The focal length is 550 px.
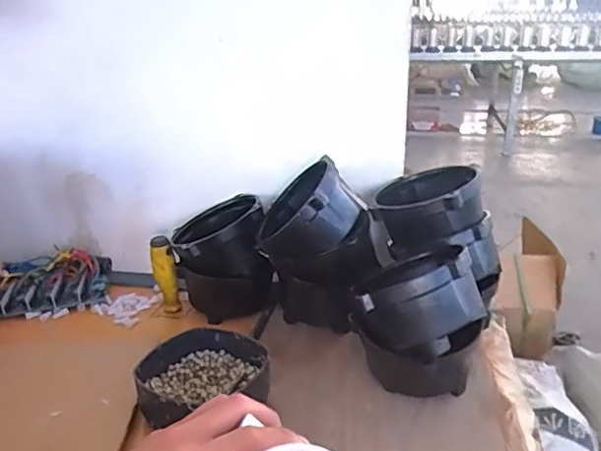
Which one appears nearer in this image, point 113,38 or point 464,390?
point 464,390

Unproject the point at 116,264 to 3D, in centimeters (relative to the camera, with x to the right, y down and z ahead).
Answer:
(-29.6, 6.3, 89.4)

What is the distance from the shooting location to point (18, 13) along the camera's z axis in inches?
32.22

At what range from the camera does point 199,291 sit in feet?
2.479

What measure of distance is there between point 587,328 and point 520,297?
0.773 metres

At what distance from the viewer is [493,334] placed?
688mm

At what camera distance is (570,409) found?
1.260 m

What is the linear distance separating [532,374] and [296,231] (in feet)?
3.228

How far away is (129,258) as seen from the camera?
89.5 cm

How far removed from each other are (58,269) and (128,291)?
11.3 centimetres

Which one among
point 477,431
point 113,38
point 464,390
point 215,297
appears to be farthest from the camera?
point 113,38

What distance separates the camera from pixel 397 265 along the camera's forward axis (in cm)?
63.1

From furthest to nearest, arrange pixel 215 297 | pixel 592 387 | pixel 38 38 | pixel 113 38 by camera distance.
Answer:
pixel 592 387 → pixel 113 38 → pixel 38 38 → pixel 215 297

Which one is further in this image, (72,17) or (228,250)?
(72,17)

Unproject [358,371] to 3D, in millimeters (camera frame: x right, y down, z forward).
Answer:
(66, 168, 637)

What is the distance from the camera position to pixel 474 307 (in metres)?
0.542

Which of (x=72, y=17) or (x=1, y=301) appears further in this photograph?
(x=72, y=17)

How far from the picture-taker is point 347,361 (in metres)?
0.654

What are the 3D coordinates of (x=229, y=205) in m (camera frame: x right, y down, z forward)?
(-0.101, -0.029, 0.787)

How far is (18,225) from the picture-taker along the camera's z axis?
3.188ft

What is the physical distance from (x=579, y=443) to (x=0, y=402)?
3.469 ft

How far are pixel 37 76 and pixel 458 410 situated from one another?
0.822 metres
